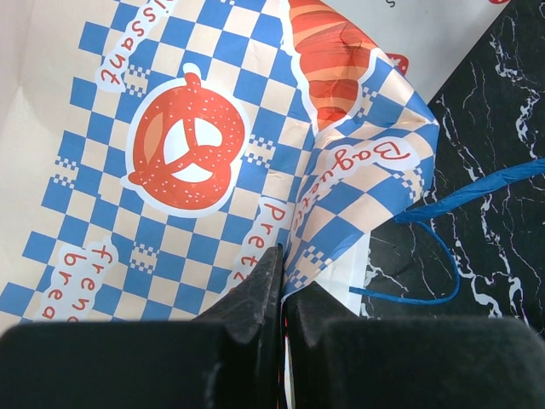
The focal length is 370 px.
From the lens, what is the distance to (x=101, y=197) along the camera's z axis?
0.594 ft

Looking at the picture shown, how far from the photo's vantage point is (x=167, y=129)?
17.1 cm

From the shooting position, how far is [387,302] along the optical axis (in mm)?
373

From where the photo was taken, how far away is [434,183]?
1.282 feet

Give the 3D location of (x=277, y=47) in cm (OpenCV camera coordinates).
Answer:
(0.2, -6.5, 15.4)

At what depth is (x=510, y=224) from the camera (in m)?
0.410

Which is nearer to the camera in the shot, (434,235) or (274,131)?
(274,131)

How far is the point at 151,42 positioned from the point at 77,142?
6.2 centimetres

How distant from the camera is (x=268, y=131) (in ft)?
0.539

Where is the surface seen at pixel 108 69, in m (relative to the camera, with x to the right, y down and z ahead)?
(-0.076, -0.063, 0.175)

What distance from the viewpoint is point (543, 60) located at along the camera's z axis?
1.413 ft

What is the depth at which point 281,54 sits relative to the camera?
0.506ft

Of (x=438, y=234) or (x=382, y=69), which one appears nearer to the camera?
(x=382, y=69)

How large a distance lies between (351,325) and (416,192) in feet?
0.285

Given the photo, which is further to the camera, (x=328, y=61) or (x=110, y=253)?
(x=110, y=253)

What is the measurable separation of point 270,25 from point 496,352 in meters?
0.150

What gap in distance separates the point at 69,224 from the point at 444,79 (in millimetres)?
384
